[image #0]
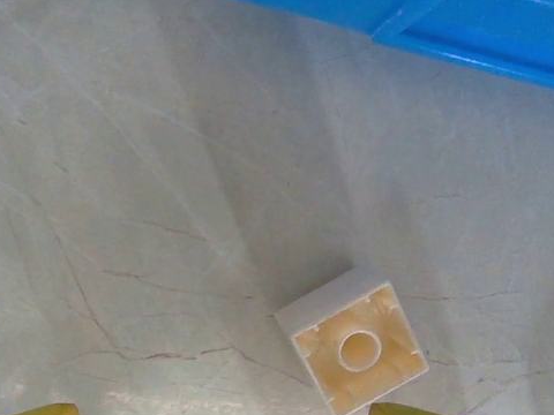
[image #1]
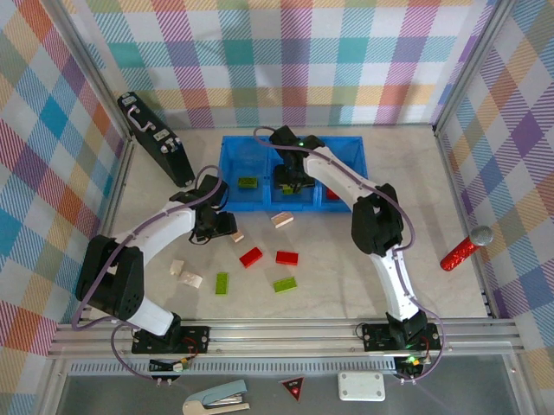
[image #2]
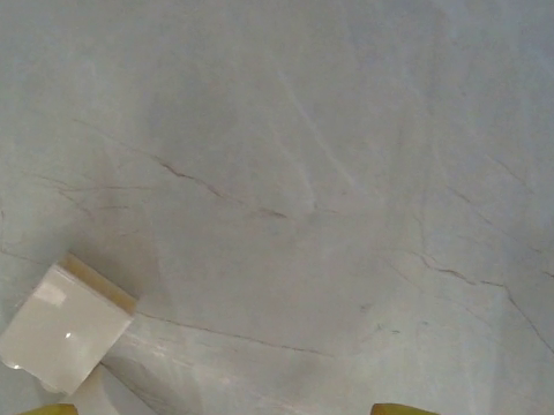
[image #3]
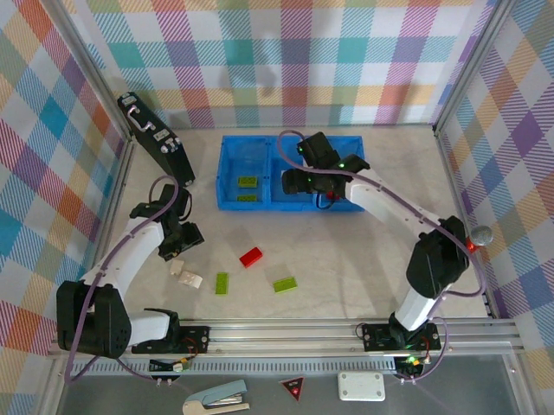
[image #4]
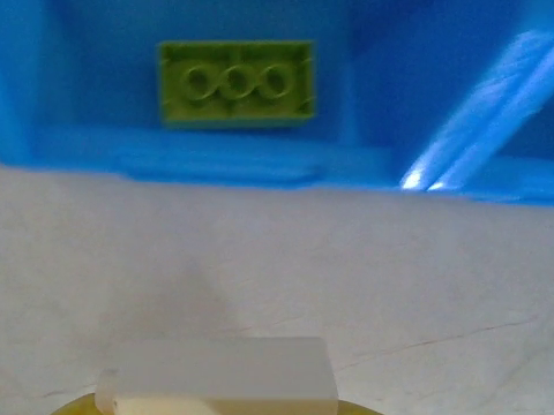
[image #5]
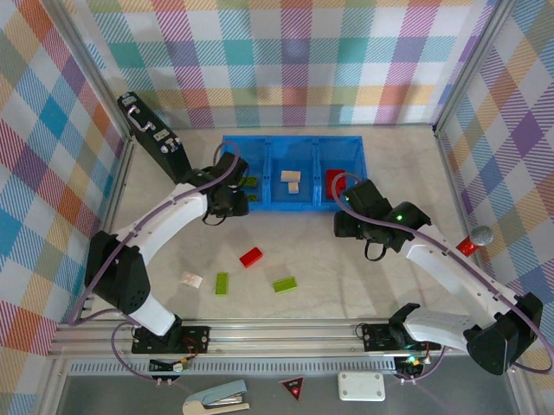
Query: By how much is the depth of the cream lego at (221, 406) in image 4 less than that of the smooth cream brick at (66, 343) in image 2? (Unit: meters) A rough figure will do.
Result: 0.07m.
